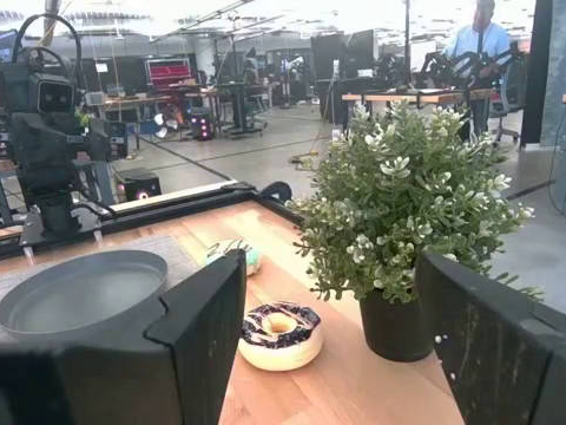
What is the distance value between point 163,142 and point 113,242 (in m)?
3.76

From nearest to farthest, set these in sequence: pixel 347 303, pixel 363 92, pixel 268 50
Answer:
1. pixel 347 303
2. pixel 363 92
3. pixel 268 50

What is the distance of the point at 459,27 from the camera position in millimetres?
2601

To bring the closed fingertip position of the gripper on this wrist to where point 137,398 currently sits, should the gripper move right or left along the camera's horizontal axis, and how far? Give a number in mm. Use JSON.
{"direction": "left", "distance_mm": 34}

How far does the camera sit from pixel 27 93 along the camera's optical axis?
1.795 feet

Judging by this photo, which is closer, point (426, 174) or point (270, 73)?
point (426, 174)

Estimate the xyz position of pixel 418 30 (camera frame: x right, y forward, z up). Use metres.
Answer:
(1.044, 2.903, 1.408)

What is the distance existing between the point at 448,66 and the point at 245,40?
2236mm

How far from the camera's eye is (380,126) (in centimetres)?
27.7

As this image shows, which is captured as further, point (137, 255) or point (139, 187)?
point (139, 187)

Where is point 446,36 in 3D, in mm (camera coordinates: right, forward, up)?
(1237, 2839, 1336)

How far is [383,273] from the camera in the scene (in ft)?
0.84

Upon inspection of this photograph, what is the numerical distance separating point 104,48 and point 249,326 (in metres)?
4.30

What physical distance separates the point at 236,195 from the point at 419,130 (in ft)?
1.89

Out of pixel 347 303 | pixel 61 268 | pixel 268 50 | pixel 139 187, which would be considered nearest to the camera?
pixel 347 303

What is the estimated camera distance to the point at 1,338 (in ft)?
1.40

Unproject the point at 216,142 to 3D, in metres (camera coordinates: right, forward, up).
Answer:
(-0.708, 4.089, 0.749)

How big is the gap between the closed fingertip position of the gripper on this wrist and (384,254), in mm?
171

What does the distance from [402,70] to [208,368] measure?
3082 millimetres

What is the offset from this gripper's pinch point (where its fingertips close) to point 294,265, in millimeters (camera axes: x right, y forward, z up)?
(3, 431, -56)

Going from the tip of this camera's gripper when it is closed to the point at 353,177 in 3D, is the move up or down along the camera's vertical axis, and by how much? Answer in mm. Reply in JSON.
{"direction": "up", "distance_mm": 44}

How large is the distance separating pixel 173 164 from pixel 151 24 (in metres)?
1.61

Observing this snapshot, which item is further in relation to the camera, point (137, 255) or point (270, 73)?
point (270, 73)

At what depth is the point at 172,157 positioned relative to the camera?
3682mm

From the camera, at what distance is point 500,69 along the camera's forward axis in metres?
2.56

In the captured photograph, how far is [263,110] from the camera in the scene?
423.0 centimetres

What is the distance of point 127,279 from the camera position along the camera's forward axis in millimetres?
511
